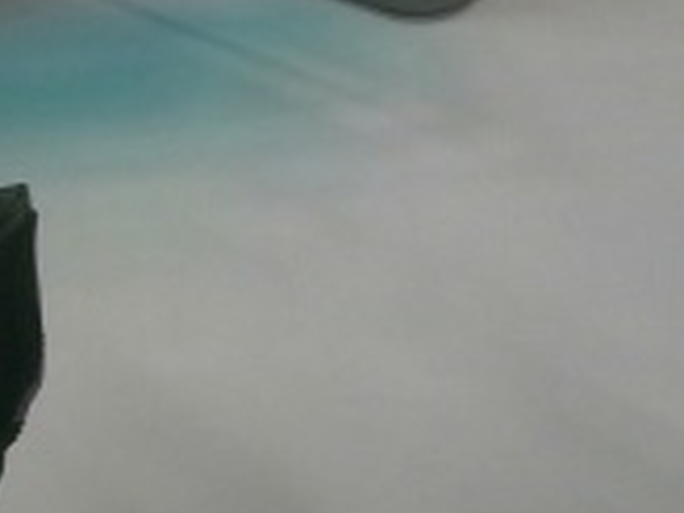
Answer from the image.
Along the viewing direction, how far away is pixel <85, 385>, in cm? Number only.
19.3
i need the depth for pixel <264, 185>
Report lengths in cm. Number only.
23.4
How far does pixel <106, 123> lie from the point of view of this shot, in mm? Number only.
254
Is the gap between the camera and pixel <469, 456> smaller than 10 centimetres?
no
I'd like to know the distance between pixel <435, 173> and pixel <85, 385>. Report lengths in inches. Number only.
4.0
